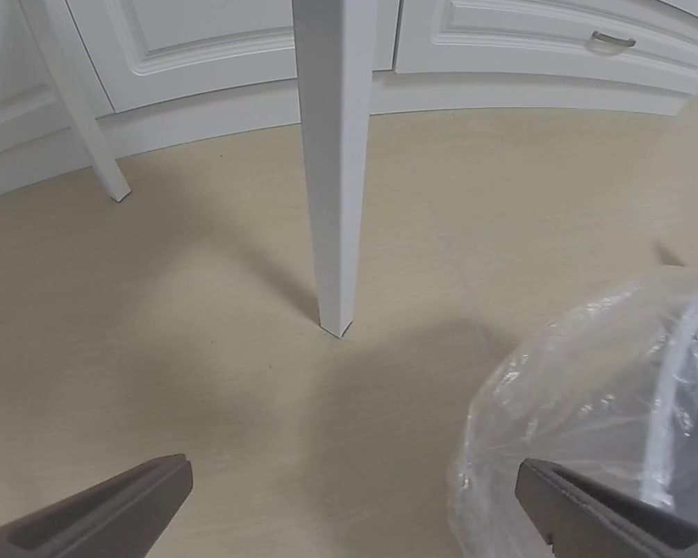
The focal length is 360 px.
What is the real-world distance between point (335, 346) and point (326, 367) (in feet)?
0.079

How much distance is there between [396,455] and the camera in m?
0.305

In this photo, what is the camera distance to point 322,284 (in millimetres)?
285

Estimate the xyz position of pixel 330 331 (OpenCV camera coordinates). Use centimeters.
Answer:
(-1.9, 5.3, 36.1)

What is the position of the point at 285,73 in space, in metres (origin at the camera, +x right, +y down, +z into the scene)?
(-0.088, -0.284, 0.454)

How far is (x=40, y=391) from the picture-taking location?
31.4 cm

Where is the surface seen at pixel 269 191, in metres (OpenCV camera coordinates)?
(-0.106, -0.118, 0.468)

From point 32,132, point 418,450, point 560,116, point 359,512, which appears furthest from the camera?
point 560,116

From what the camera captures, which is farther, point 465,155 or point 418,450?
point 465,155

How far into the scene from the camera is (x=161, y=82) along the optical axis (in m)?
0.410

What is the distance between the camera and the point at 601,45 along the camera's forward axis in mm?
477

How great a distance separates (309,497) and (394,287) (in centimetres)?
23.1

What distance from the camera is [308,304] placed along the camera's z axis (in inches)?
15.08

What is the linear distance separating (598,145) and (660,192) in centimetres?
14.3

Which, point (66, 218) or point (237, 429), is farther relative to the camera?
point (66, 218)

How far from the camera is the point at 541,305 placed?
15.47 inches

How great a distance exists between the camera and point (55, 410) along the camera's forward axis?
306 mm

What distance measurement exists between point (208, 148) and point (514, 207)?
458 mm

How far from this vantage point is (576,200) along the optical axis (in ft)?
1.585

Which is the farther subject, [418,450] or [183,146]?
[183,146]

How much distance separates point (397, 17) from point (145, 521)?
548 mm

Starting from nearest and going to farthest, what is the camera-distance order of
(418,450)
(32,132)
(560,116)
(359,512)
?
(359,512) < (418,450) < (32,132) < (560,116)

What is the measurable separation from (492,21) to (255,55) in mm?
336
